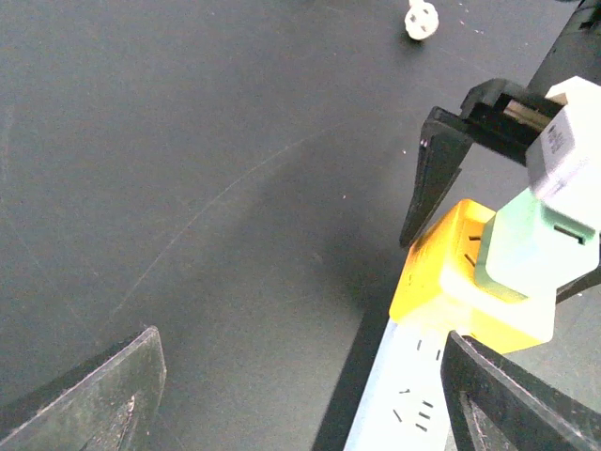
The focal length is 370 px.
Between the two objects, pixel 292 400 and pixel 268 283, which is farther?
pixel 268 283

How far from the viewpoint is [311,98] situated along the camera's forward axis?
326 millimetres

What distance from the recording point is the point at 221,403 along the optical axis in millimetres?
204

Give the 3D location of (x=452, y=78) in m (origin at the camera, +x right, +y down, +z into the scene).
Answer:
(0.157, -0.156, 0.381)

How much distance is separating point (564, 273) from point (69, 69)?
352mm

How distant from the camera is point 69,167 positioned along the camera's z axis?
25.0 cm

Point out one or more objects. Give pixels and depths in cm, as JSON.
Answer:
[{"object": "white power strip", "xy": [404, 409], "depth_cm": 19.6}, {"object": "black table", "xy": [188, 142], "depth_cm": 27.9}, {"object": "yellow socket block", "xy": [441, 281], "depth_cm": 17.3}, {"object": "plug", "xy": [567, 150], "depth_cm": 11.5}]

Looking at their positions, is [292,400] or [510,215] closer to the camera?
[510,215]

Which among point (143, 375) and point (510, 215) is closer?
point (143, 375)

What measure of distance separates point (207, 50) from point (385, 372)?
300 millimetres

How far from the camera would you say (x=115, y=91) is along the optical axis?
287mm

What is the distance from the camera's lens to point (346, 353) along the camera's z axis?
23.0 cm

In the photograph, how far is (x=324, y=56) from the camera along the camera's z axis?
0.36 m

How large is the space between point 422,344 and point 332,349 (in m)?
0.05

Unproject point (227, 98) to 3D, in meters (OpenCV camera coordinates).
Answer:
(-0.061, -0.109, 0.307)

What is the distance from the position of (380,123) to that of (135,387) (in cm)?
30.1

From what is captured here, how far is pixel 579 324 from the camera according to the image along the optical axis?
27.5cm

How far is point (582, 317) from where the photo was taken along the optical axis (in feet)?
0.91
